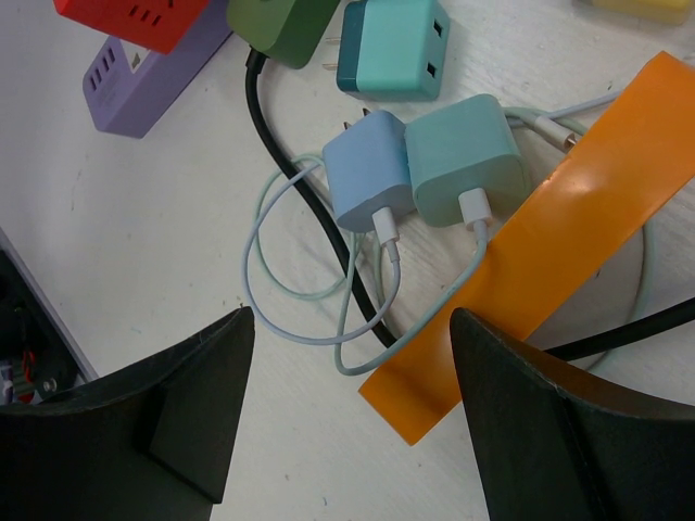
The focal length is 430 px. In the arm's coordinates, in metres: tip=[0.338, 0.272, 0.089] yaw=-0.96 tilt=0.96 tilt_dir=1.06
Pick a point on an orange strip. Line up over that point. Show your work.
Orange strip: pixel (633, 160)
Going straight down, the gripper lands at: (435, 297)
Error right in the picture ~ 0.082 m
Error up in the picture ~ 0.051 m
Picture right, in the arm's axes = (cos(yaw), sin(yaw)) = (cos(-0.96), sin(-0.96)) = (0.574, -0.819)
Picture up, in the arm's axes = (-sin(yaw), cos(yaw)) = (0.819, 0.574)
Move = error right * picture right + error up * picture up = 0.082 * (0.574, -0.819) + 0.051 * (0.819, 0.574) = (0.089, -0.038) m
Goal = tip + move = (0.338, 0.272) + (0.089, -0.038) = (0.427, 0.234) m
Distance to move = sqrt(0.089**2 + (-0.038)**2) = 0.097 m
Already lined up (within 0.02 m)? 0.097 >= 0.02, so no
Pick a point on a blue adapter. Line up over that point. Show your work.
Blue adapter: pixel (392, 40)
Going straight down, the gripper lands at: (435, 297)
Error right in the picture ~ -0.008 m
Error up in the picture ~ 0.116 m
Picture right, in the arm's axes = (cos(yaw), sin(yaw)) = (cos(-0.96), sin(-0.96)) = (0.574, -0.819)
Picture up, in the arm's axes = (-sin(yaw), cos(yaw)) = (0.819, 0.574)
Move = error right * picture right + error up * picture up = -0.008 * (0.574, -0.819) + 0.116 * (0.819, 0.574) = (0.090, 0.073) m
Goal = tip + move = (0.338, 0.272) + (0.090, 0.073) = (0.428, 0.345) m
Distance to move = sqrt(0.090**2 + 0.073**2) = 0.116 m
Already lined up (within 0.02 m)? 0.116 >= 0.02, so no
